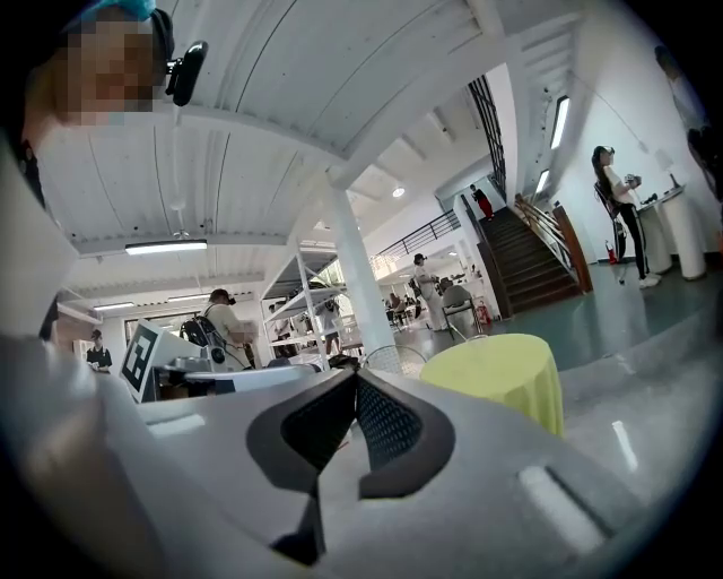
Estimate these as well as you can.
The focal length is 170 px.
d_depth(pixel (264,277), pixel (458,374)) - 3.59 metres.
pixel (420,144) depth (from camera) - 5.10 metres.
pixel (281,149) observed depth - 1.40 metres.
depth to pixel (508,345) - 0.65 metres.
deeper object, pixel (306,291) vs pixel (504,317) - Pixel (504,317).
